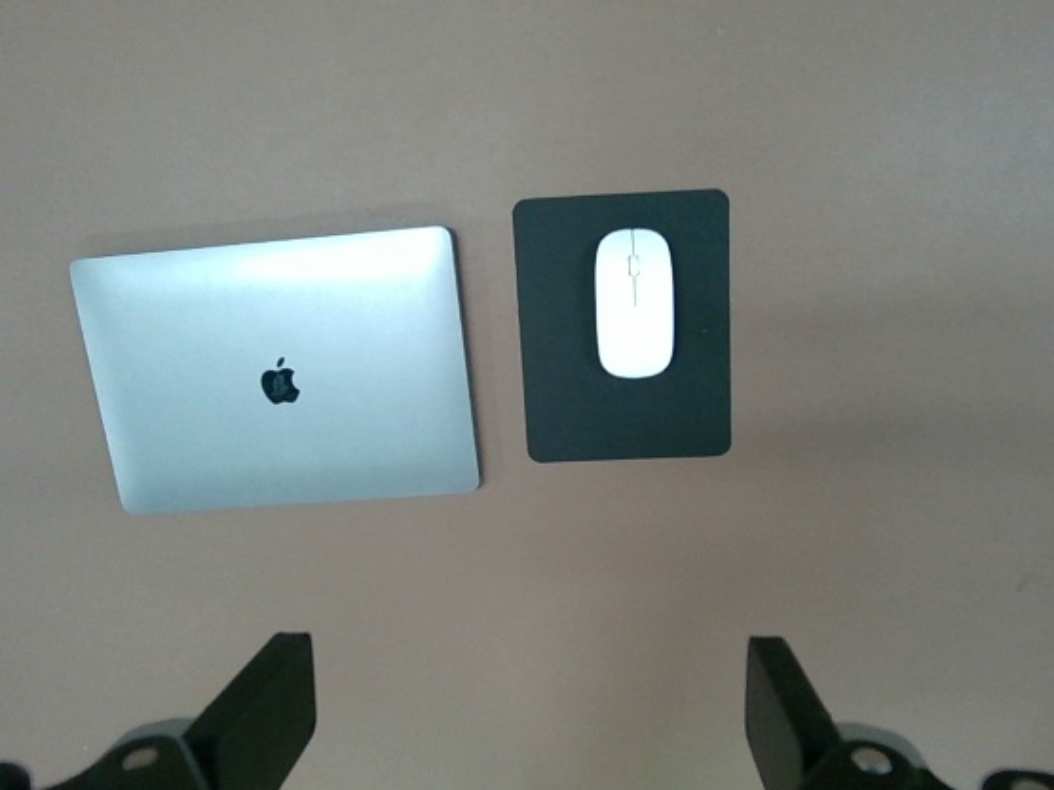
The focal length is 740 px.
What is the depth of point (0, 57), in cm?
54.8
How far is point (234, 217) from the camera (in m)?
0.568
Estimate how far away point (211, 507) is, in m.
0.614
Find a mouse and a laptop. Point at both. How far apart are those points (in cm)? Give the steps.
Mouse: pixel (633, 302), depth: about 56.5 cm
Laptop: pixel (285, 378), depth: about 58.6 cm
Difference across the image: about 28.2 cm
Depth difference = 58.6 - 56.5 = 2.1 cm
Straight-line distance = sqrt(difference across the image^2 + depth difference^2) = sqrt(28.2^2 + 2.1^2) = 28.3 cm
